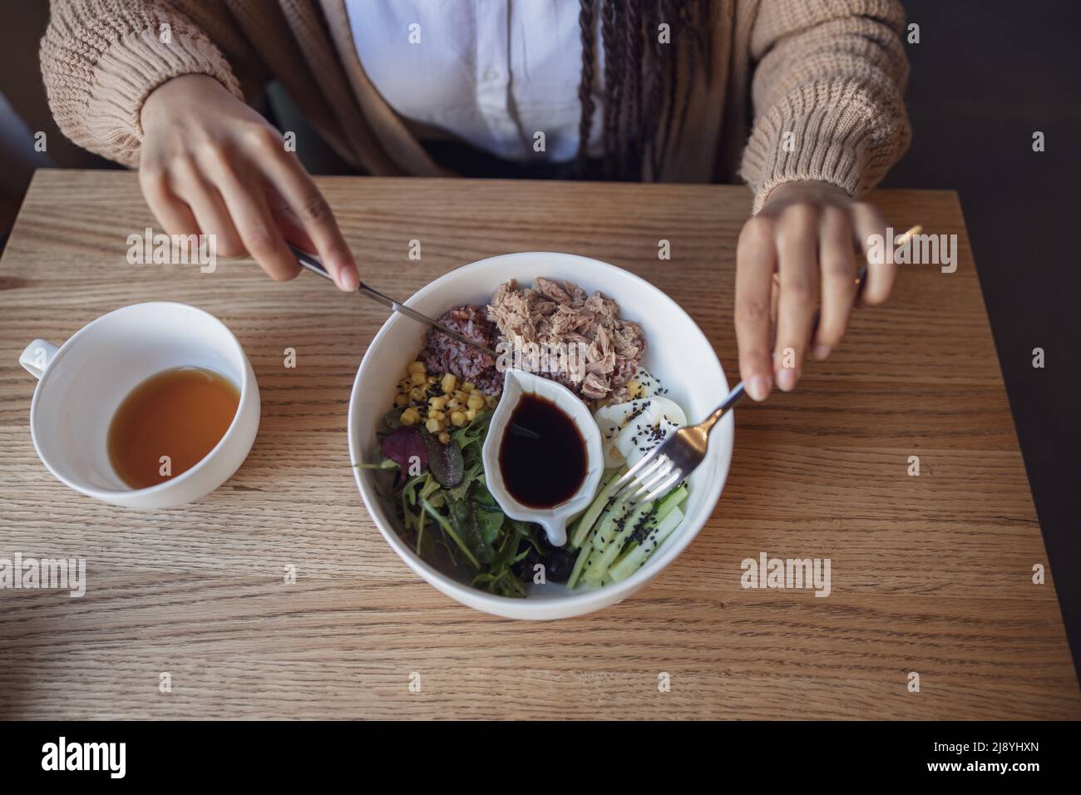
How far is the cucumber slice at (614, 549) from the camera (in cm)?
41.9
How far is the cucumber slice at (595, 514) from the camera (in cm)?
42.9
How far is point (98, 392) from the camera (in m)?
0.44
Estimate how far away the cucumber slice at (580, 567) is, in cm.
41.8
